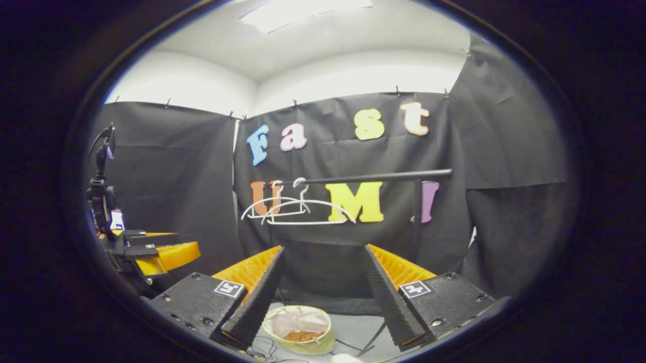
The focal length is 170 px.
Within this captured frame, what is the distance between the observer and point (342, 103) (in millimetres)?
1050

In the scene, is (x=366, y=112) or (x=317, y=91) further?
(x=317, y=91)

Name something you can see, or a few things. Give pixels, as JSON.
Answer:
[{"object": "brown garment", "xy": [301, 335]}, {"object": "rail", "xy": [374, 177]}]

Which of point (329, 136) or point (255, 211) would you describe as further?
point (255, 211)

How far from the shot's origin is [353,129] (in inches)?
40.14

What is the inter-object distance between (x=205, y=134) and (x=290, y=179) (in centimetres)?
89.4

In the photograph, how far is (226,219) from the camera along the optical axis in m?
1.172

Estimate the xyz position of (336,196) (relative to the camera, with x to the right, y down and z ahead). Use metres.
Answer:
(0.077, 0.078, 0.995)

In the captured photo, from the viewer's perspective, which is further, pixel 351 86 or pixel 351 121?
pixel 351 86

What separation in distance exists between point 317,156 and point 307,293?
1.279 m

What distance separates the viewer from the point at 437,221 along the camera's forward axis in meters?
0.801

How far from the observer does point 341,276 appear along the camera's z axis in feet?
3.252

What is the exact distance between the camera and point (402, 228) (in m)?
0.873

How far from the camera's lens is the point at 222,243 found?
1.101 m

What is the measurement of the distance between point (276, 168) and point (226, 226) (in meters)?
0.712

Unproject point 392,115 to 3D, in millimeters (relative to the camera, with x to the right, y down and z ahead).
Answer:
(457, -535, 931)

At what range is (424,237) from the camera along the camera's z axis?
2.730 ft

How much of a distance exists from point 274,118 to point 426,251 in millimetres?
1624
